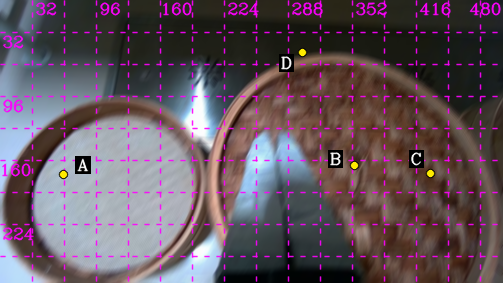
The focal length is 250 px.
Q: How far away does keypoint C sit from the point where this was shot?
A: Roughly 23.0 cm.
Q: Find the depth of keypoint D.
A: Roughly 58.4 cm.
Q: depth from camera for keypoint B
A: Roughly 22.3 cm.
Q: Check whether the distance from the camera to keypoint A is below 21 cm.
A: Nope.
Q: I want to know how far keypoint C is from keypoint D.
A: Roughly 42.7 cm.
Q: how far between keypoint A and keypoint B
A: Roughly 40.5 cm.
